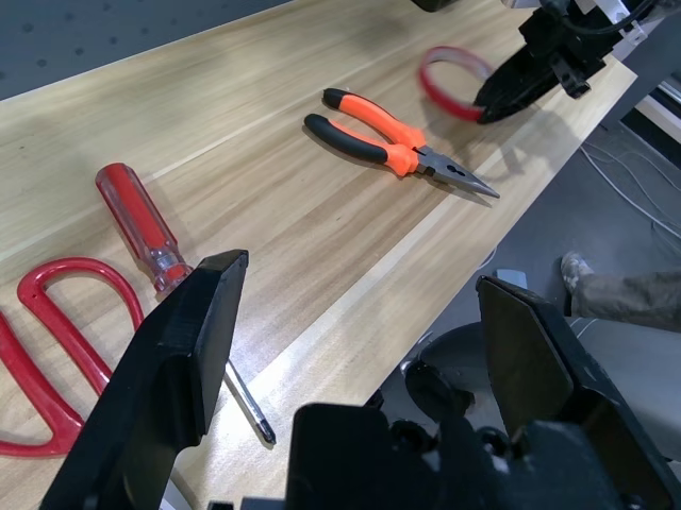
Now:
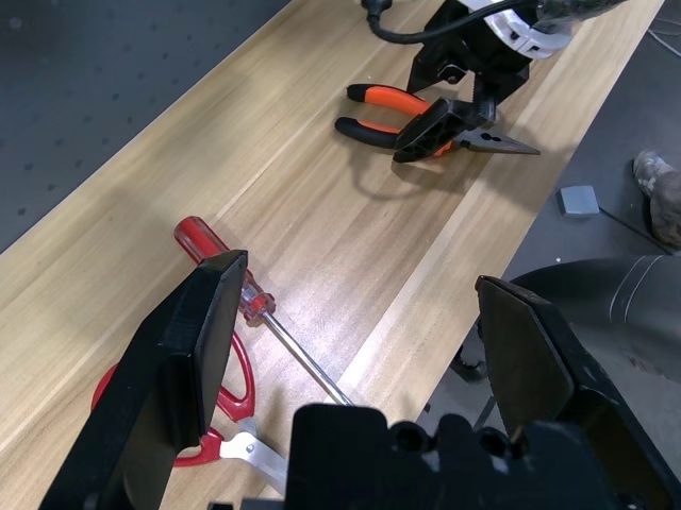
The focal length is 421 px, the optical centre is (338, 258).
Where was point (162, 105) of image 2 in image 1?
[122, 47]
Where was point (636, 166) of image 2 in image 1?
[563, 264]
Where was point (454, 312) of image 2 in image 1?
[392, 334]
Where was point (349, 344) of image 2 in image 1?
[271, 345]
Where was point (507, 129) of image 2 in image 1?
[470, 169]
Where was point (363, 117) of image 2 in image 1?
[336, 120]
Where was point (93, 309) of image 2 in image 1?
out of view
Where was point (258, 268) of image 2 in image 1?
[185, 240]
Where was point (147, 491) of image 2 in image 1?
on the gripper
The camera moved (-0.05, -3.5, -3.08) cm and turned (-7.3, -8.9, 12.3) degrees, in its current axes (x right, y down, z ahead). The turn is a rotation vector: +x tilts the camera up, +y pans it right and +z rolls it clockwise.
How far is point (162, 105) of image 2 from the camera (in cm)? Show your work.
Match in image 1: (122, 47)
Lens distortion: small
With the camera's turn undone = (122, 47) rotated by (7.3, 8.9, -12.3) degrees = (144, 40)
Parallax in y = 40 - 105 = -65 px
Pixels from centre = 40 - 258 = -218 px
Depth = (focal length × move down - pixels from centre × move ahead) / parallax = (421 × (-3.5) - (-218) × (-3.08)) / (-65) = (-1473.5 - 671.44) / (-65) = -2144.94 / (-65) = 33.0 cm
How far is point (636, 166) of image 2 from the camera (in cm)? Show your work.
Match in image 1: (563, 264)
Lens distortion: small
With the camera's turn undone = (563, 264) rotated by (7.3, 8.9, -12.3) degrees = (649, 147)
Parallax in y = 147 - 166 = -19 px
Pixels from centre = 147 - 258 = -111 px
Depth = (focal length × move down - pixels from centre × move ahead) / parallax = (421 × (-3.5) - (-111) × (-3.08)) / (-19) = (-1473.5 - 341.88) / (-19) = -1815.38 / (-19) = 95.5 cm
